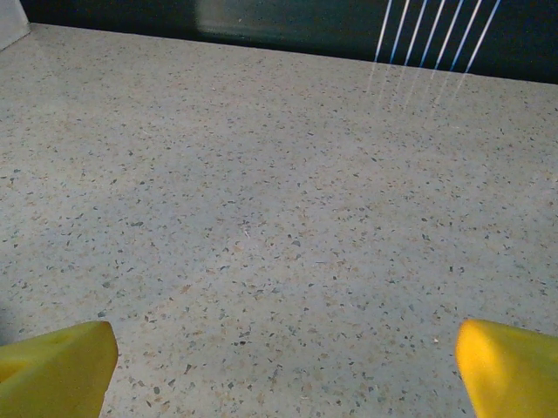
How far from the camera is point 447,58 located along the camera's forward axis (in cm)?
40.1

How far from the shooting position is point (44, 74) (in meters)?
0.336

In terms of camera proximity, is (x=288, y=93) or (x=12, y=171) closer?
(x=12, y=171)

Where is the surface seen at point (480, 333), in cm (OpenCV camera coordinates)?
(4.9, 3.0, 8.3)

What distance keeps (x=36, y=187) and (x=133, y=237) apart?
0.087 meters

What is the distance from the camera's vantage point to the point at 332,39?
40.6 cm

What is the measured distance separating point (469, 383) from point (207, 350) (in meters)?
0.115

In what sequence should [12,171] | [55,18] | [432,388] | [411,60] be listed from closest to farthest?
[432,388]
[12,171]
[411,60]
[55,18]

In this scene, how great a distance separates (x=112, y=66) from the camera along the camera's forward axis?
0.354 meters

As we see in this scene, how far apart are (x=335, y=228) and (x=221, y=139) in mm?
123

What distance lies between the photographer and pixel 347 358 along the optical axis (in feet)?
0.539

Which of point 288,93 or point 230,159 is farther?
point 288,93

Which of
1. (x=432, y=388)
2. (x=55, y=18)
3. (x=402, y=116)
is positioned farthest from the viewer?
(x=55, y=18)

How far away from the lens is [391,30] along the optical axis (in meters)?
0.389

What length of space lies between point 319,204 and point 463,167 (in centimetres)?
12.9

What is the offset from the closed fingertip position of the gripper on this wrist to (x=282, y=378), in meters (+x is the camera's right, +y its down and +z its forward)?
(0.000, 0.042, 0.063)

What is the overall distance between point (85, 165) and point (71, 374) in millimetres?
209

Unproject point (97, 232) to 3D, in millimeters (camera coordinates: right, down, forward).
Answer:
(-112, 12, 208)

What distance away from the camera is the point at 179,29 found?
0.424 metres

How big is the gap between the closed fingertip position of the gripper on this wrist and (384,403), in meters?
0.090

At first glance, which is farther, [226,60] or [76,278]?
[226,60]

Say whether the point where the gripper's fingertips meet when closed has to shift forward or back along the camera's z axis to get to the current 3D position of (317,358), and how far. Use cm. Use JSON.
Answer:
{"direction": "forward", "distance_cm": 7.1}

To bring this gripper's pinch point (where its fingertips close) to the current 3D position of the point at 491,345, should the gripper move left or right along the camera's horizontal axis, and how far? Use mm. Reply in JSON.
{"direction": "right", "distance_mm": 48}

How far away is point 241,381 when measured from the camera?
0.155 metres

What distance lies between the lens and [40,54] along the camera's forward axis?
0.365 metres

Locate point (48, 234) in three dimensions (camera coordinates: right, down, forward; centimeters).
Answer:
(-14.0, 1.3, 20.4)

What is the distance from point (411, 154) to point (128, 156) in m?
0.223
